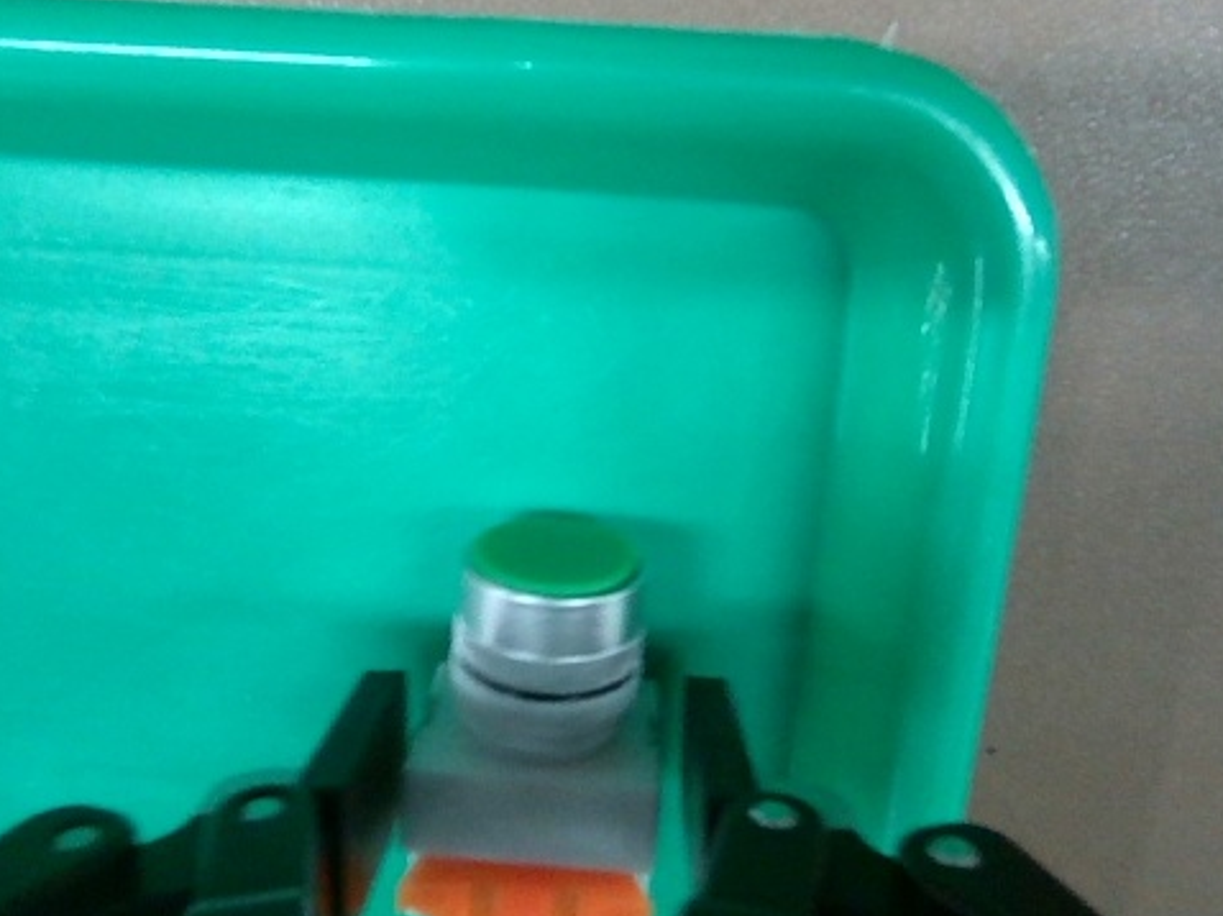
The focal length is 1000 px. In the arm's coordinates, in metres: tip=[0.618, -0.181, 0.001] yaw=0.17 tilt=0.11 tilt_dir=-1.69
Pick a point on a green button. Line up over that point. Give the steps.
Green button: at (541, 551)
Where the gripper would land: (542, 769)
Offset right in the picture ≈ 0.002 m
Offset up in the picture ≈ 0.042 m
Picture right, in the arm's axes = (cos(yaw), sin(yaw)) = (cos(0.17), sin(0.17)) = (0.986, 0.169)
Picture up, in the arm's axes = (-sin(yaw), cos(yaw)) = (-0.169, 0.986)
Move = offset right * picture right + offset up * picture up = 0.002 * (0.986, 0.169) + 0.042 * (-0.169, 0.986) = (-0.005, 0.042) m
Goal = tip + move = (0.618, -0.181) + (-0.005, 0.042) = (0.613, -0.139) m
Distance to move = sqrt((-0.005)^2 + 0.042^2) = 0.042 m
Already lined up (within 0.02 m)? 0.042 >= 0.02, so no
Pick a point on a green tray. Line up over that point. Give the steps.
Green tray: at (195, 313)
Where the gripper would land: (542, 769)
Offset right in the picture ≈ -0.051 m
Offset up in the picture ≈ 0.077 m
Picture right, in the arm's axes = (cos(yaw), sin(yaw)) = (cos(0.17), sin(0.17)) = (0.986, 0.169)
Picture up, in the arm's axes = (-sin(yaw), cos(yaw)) = (-0.169, 0.986)
Move = offset right * picture right + offset up * picture up = -0.051 * (0.986, 0.169) + 0.077 * (-0.169, 0.986) = (-0.063, 0.067) m
Goal = tip + move = (0.618, -0.181) + (-0.063, 0.067) = (0.555, -0.114) m
Distance to move = sqrt((-0.063)^2 + 0.067^2) = 0.092 m
Already lined up (within 0.02 m)? 0.092 >= 0.02, so no
